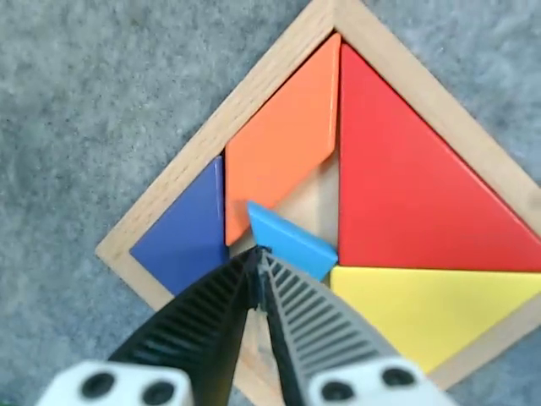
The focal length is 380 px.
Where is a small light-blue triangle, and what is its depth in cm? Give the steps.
Position in the image: (305, 251)
Edge pixels: (250, 220), (332, 266)
Size in pixels = √((332 - 250)² + (266 - 220)²) = 94 px
True size ≈ 3.1 cm
Distance from the camera = focal length · true size / size in pixels = 380 · 3.1 / 94 = 12.5 cm
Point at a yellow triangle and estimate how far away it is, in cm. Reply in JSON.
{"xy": [428, 312], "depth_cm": 12.5}
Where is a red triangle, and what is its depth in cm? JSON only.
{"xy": [418, 209], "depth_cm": 11.8}
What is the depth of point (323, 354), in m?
0.082
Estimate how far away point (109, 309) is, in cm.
15.3
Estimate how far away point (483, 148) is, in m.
0.113
